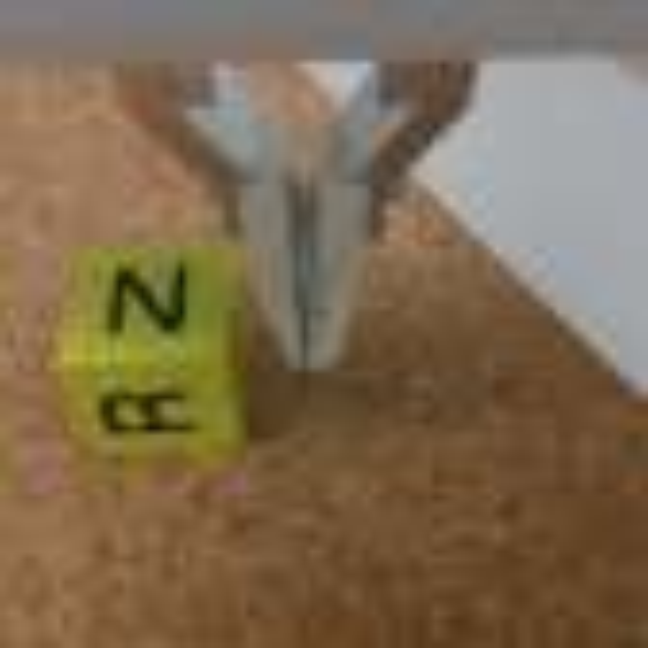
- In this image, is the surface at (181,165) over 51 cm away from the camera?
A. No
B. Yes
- A.
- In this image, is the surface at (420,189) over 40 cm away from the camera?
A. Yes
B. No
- B.
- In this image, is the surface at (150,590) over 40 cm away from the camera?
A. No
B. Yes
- A.
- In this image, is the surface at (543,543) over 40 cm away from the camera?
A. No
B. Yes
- A.
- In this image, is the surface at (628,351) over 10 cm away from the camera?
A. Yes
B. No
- A.
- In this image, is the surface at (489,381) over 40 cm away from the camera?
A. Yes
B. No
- B.
